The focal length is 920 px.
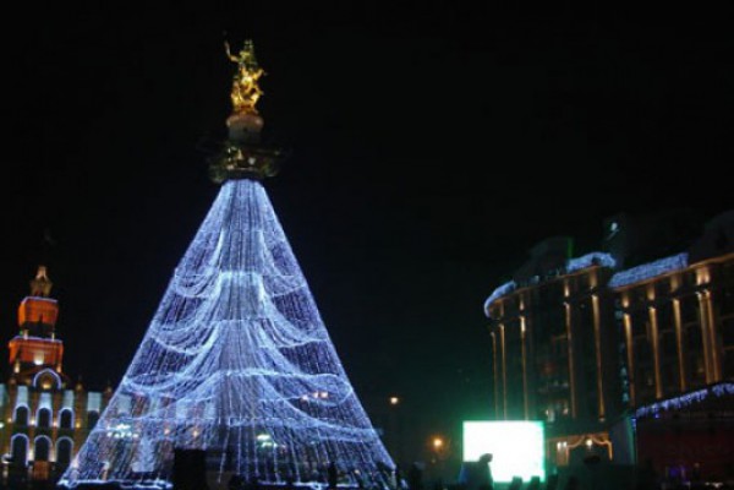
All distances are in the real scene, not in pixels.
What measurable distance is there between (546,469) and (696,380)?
34.2 m

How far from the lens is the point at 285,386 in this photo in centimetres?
3894

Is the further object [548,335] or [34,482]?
[548,335]

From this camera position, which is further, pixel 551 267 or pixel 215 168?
pixel 551 267

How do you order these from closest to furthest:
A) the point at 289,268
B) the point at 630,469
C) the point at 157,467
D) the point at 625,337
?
1. the point at 630,469
2. the point at 157,467
3. the point at 289,268
4. the point at 625,337

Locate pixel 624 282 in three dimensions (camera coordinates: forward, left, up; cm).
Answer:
(6856, -1918, -278)

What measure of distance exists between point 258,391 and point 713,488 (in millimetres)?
18811

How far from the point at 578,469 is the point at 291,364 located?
735 inches

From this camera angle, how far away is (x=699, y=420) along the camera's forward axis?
34.2 metres

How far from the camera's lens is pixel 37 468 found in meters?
35.3

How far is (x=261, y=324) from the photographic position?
38.5m

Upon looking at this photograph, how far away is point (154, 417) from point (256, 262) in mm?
7866

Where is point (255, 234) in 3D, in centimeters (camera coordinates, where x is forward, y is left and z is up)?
(3944, 479, 45)

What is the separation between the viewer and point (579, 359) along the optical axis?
7206 centimetres

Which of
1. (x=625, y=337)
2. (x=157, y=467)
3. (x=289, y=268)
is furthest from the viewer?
(x=625, y=337)

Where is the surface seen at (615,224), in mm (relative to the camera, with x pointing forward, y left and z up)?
(72688, -19653, 1594)

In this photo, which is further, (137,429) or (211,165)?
(211,165)

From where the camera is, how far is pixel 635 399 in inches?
2601

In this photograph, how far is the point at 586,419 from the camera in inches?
2726

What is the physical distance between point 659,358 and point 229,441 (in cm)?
3888

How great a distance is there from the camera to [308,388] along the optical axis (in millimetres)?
39344

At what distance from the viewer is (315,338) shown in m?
37.5

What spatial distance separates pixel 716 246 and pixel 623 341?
478 inches
